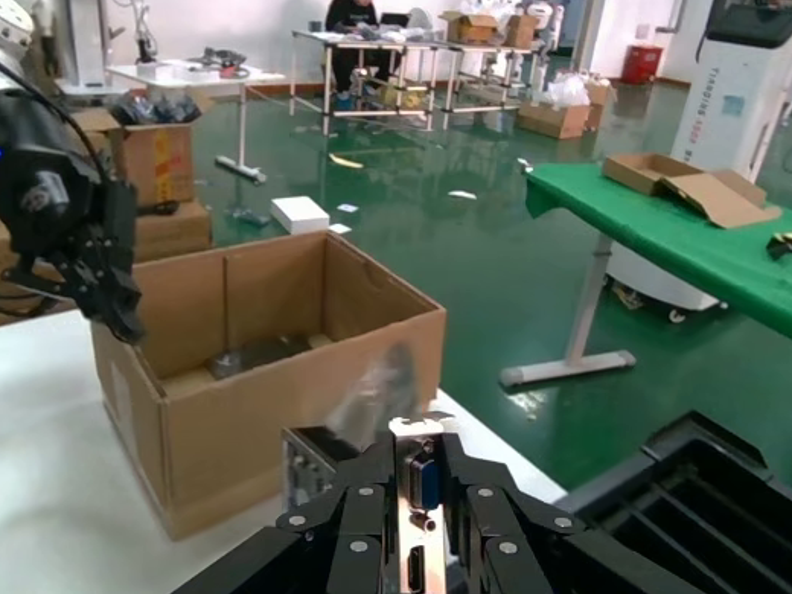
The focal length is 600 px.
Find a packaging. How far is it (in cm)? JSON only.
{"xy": [201, 439], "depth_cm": 50.5}
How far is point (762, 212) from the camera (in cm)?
152.5
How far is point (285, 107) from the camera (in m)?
5.103
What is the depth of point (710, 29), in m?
2.215
